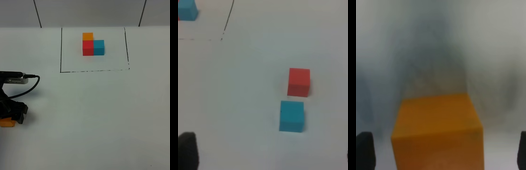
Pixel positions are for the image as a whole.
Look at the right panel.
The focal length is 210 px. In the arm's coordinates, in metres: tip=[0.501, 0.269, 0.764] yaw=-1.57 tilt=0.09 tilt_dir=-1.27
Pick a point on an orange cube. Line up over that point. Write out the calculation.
Orange cube: pixel (438, 124)
Spot straight below the gripper: (449, 138)
Error right in the picture: about -0.007 m
Error up in the picture: about 0.015 m
Picture right, in the arm's axes = (cos(yaw), sin(yaw)) = (cos(-1.57), sin(-1.57)) = (0.001, -1.000)
Picture up, in the arm's axes = (-sin(yaw), cos(yaw)) = (1.000, 0.001)
Move = error right * picture right + error up * picture up = -0.007 * (0.001, -1.000) + 0.015 * (1.000, 0.001) = (0.015, 0.007) m
Target = tip + move = (0.501, 0.269) + (0.015, 0.007) = (0.516, 0.276) m
Length of the move = sqrt(0.015^2 + 0.007^2) = 0.017 m
Lined up before moving (within 0.02 m)? 0.017 < 0.02, so yes
